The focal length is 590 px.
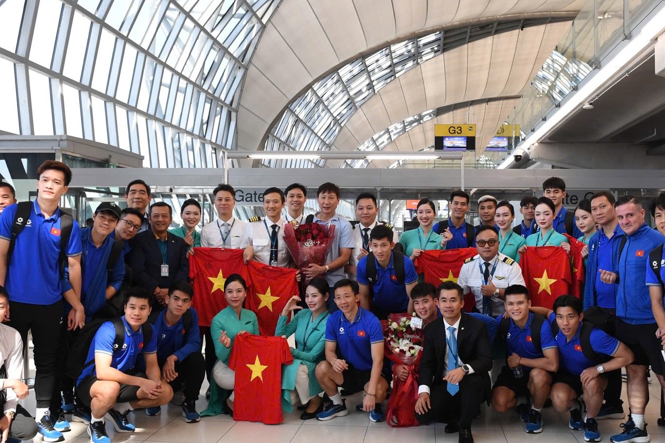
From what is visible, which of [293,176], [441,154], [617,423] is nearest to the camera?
[617,423]

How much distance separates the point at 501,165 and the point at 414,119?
2971 cm

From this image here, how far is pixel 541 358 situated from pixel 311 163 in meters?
35.1

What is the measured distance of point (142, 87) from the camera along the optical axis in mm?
18341

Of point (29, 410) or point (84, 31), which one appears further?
point (84, 31)

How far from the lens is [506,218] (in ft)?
21.2

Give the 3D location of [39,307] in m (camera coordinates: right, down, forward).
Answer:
(-2.44, 0.72, 5.14)

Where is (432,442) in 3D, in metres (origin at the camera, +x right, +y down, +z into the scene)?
(0.86, 1.90, 4.96)

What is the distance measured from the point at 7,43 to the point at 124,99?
4.62 metres

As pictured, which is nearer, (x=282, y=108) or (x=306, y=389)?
(x=306, y=389)

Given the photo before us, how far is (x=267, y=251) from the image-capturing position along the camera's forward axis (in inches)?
267

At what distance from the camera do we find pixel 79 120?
1524 centimetres

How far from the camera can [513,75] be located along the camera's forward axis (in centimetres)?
4469

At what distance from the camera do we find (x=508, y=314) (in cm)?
541

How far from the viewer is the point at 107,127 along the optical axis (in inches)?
654

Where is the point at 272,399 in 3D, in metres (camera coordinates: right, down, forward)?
(-0.56, 1.68, 5.57)

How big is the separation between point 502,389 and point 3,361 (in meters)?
4.20

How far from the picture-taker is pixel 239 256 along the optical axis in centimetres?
667

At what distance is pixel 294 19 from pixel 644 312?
22754 millimetres

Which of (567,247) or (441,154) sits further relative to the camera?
(441,154)

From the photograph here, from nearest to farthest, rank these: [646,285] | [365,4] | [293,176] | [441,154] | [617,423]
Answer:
[646,285] < [617,423] < [441,154] < [293,176] < [365,4]

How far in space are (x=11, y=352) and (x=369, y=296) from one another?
3.16m

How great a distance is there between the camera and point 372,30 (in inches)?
1134
